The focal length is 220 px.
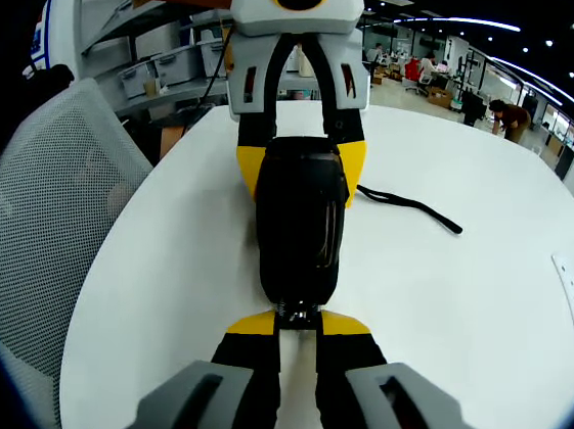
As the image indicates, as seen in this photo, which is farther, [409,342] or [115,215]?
[115,215]

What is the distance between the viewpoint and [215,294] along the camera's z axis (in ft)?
0.459

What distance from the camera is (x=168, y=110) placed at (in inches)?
66.65

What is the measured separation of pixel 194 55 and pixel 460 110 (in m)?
4.701

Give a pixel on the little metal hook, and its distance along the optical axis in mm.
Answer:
(298, 316), 110 mm

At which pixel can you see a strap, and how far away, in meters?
(407,202), 0.192 meters

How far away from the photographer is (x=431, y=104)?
311.0cm

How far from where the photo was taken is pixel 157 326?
0.392 ft

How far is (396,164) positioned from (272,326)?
24.5 centimetres

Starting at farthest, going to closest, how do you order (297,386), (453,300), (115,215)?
(115,215) > (453,300) > (297,386)

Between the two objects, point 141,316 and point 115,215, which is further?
point 115,215

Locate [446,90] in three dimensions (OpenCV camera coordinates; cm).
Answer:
(319.7, -253.8, 296.5)

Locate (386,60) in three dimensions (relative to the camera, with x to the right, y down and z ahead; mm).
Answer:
(2326, -3723, 3846)

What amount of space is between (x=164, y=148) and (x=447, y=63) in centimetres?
619.0

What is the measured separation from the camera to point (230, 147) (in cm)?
28.8

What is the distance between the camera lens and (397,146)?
28.4 cm

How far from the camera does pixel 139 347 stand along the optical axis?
105 millimetres

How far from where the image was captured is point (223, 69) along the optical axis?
0.933 meters

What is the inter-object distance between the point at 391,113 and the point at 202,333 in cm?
48.9
